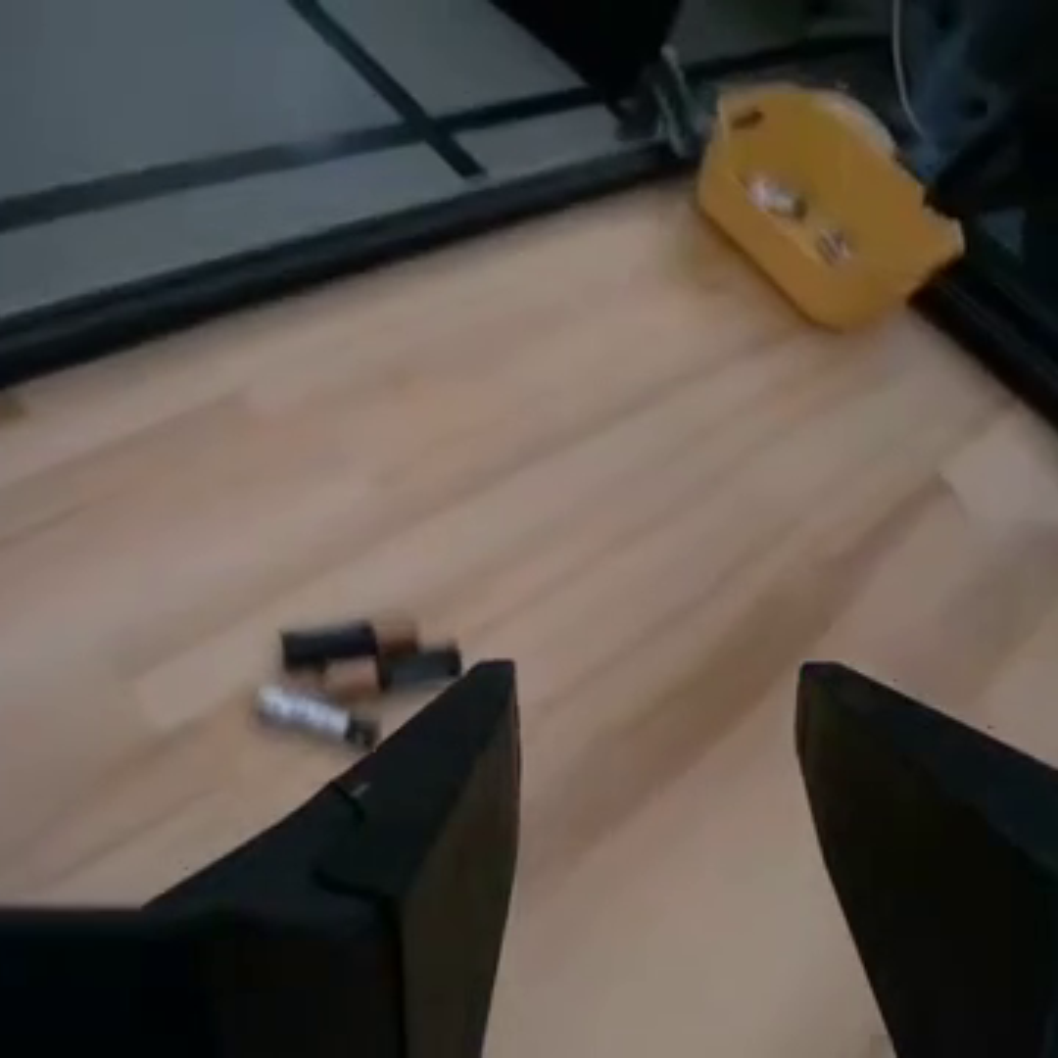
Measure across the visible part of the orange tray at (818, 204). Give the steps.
Real span ≈ 16.4 cm
Edge pixels: (719, 94), (912, 292)
Apparent span = sqrt((912 - 719)^2 + (292 - 94)^2) = 277 px
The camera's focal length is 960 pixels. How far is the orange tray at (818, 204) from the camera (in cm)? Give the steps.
Distance from the camera = focal length * real span / apparent span = 960 * 16.4 / 277 = 56.8 cm
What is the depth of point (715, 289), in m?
0.549
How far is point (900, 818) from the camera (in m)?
0.081
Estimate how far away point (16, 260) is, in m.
1.451
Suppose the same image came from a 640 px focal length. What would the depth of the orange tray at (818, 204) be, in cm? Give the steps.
Distance from the camera = focal length * real span / apparent span = 640 * 16.4 / 277 = 37.9 cm
